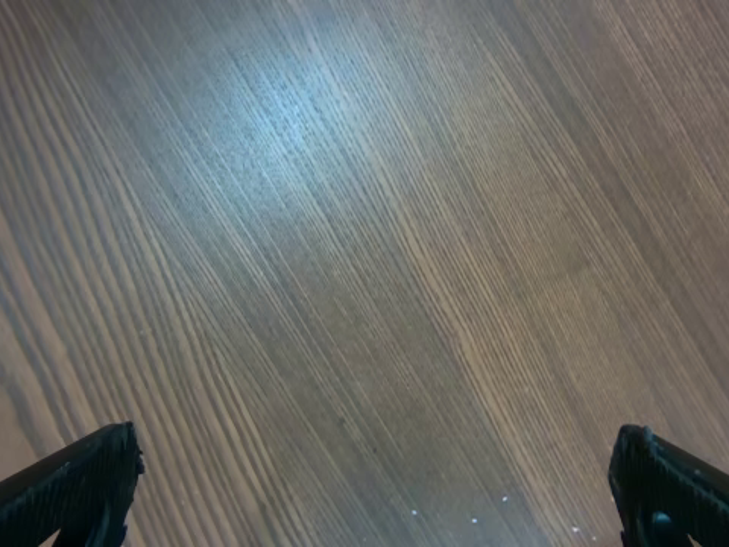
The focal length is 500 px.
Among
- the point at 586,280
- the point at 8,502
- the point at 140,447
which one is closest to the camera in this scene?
the point at 8,502

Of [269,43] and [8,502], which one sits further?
[269,43]

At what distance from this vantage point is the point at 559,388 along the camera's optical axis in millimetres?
298

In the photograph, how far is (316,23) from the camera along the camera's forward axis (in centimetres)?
29.6

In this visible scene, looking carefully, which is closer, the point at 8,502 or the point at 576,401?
the point at 8,502

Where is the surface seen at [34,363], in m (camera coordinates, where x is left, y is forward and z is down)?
(0.183, 0.276, 0.050)

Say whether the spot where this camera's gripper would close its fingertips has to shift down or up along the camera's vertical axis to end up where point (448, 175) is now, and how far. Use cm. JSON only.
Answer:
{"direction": "up", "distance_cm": 9.3}

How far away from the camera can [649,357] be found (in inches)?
11.93

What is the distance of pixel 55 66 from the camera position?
284mm

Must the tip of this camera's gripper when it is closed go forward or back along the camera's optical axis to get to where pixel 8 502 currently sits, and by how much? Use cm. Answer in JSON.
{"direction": "back", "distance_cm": 3.0}

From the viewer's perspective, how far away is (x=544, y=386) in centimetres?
29.7

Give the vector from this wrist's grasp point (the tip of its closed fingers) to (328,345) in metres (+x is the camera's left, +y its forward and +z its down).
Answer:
(0.022, 0.193, 0.008)

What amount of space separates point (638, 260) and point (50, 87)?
36.5cm

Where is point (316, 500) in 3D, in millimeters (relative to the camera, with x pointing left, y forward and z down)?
(27, 284, 131)

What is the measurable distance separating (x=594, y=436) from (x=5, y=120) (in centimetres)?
39.2

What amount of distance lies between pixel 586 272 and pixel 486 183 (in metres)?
0.084

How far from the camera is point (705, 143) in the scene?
312 millimetres

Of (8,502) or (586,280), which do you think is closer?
(8,502)

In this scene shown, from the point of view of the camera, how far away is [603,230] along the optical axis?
0.304 meters

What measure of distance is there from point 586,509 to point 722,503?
0.896 feet

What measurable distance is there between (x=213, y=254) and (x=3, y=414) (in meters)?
0.143

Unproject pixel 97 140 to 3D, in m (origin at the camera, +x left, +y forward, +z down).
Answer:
(0.152, 0.284, -0.076)

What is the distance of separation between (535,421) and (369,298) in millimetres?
126

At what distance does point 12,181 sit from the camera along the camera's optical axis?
27.9 cm

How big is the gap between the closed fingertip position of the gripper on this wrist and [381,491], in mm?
214

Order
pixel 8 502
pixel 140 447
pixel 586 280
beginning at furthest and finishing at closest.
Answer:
pixel 586 280
pixel 140 447
pixel 8 502

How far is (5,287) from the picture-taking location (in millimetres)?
277
